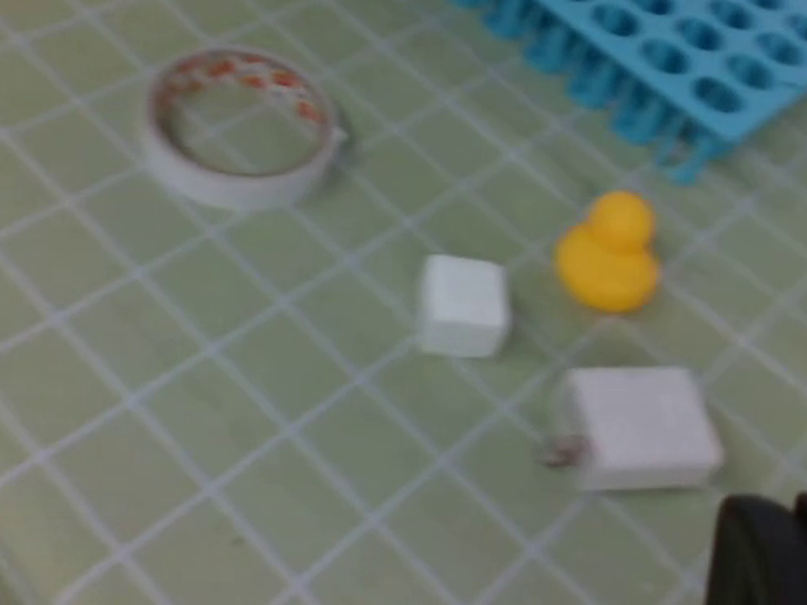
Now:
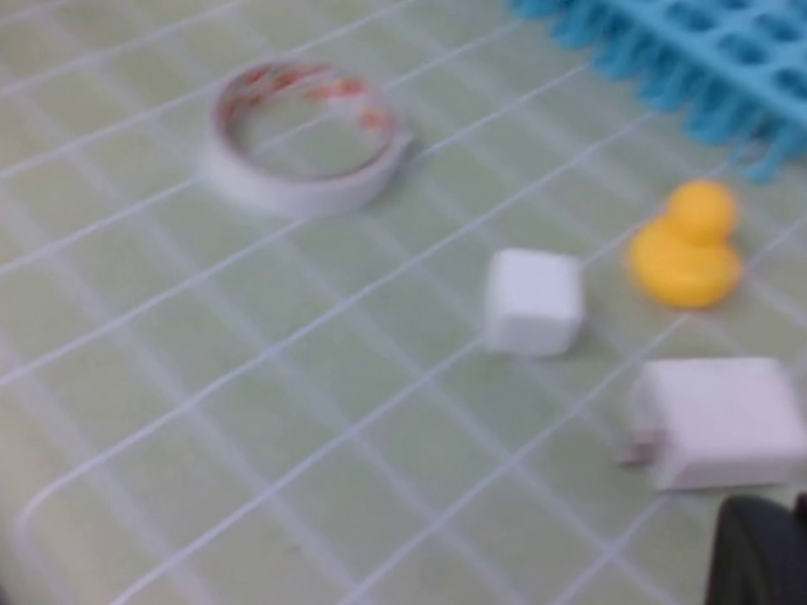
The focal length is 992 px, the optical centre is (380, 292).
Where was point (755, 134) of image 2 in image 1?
[679, 134]
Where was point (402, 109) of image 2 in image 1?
[338, 100]
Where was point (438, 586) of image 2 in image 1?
[373, 581]
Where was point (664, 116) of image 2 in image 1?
[590, 112]
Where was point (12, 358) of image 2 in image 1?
out of view
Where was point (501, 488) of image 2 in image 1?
[432, 486]
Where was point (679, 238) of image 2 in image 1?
[602, 241]
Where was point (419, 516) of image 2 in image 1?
[354, 514]
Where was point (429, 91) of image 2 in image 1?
[364, 82]
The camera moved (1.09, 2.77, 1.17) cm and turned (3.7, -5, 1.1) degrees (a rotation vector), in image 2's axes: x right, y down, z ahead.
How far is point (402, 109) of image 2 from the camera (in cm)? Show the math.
In image 1: (338, 100)
Lens distortion: small
Corrected for the turn = (338, 100) rotated by (-3.7, 5, -1.1) degrees = (422, 166)
Disparity in y = 166 - 109 = 57 px
Pixels from centre = 166 - 292 = -126 px
Depth = (focal length * move down - pixels from centre * move ahead) / disparity = (992 * 2.77 - (-126) * 1.17) / 57 = (2747.84 - (-147.42)) / 57 = 2895.26 / 57 = 50.8 cm
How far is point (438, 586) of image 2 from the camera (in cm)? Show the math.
In image 1: (373, 581)
Lens distortion: small
Corrected for the turn = (373, 581) rotated by (-3.7, 5, -1.1) degrees = (467, 652)
Disparity in y = 652 - 586 = 66 px
Pixels from centre = 652 - 292 = 360 px
Depth = (focal length * move down - pixels from centre * move ahead) / disparity = (992 * 2.77 - 360 * 1.17) / 66 = (2747.84 - 421.2) / 66 = 2326.64 / 66 = 35.3 cm
